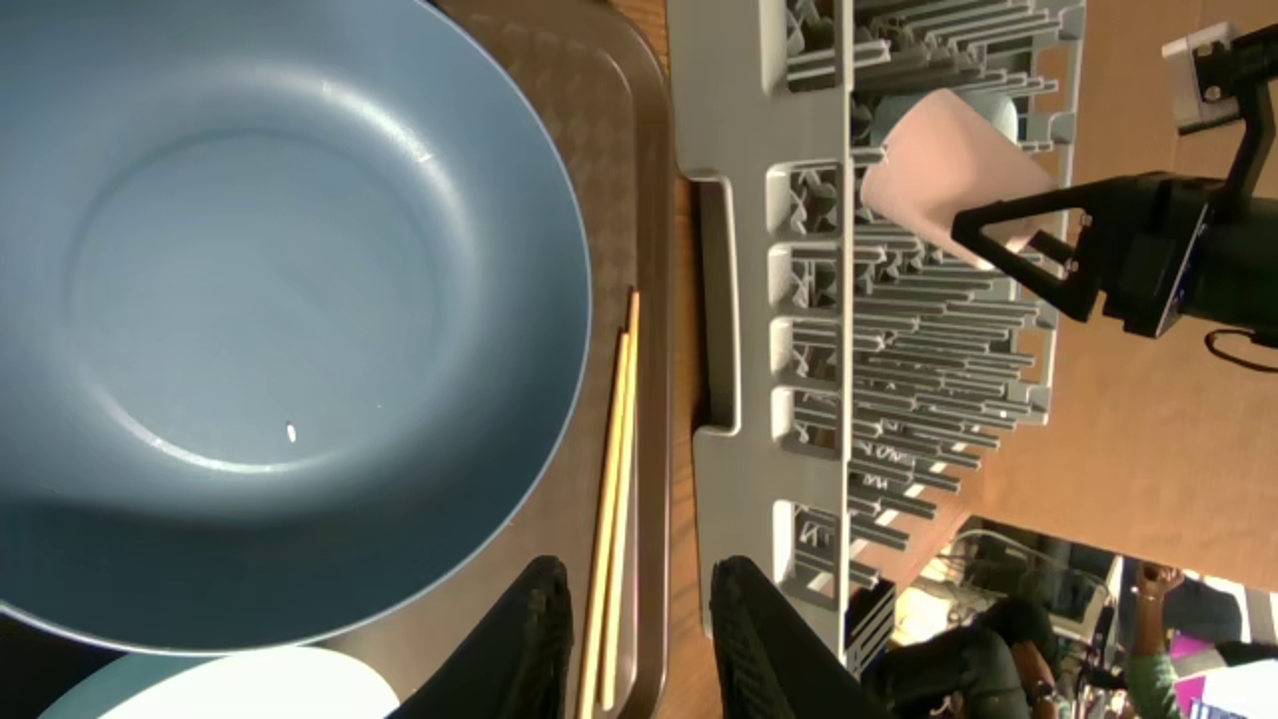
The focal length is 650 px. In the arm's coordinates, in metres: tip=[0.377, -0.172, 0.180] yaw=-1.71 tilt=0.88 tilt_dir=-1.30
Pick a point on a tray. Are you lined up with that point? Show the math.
Tray: at (570, 48)
Spot straight below the gripper: (239, 403)
Offset right in the image ~ 0.144 m
Offset up in the image ~ 0.146 m
Image right, in the arm's axes = (cos(yaw), sin(yaw)) = (cos(-1.71), sin(-1.71)) = (-0.139, -0.990)
Image up, in the arm's axes = (-sin(yaw), cos(yaw)) = (0.990, -0.139)
Move = offset right * image right + offset up * image up = 0.144 * (-0.139, -0.990) + 0.146 * (0.990, -0.139) = (0.125, -0.163) m
New position = tip + move = (0.377, -0.172) + (0.125, -0.163) = (0.502, -0.335) m
Length of the move = sqrt(0.125**2 + (-0.163)**2) = 0.205 m
Lined up (within 0.02 m)? 0.205 >= 0.02, so no
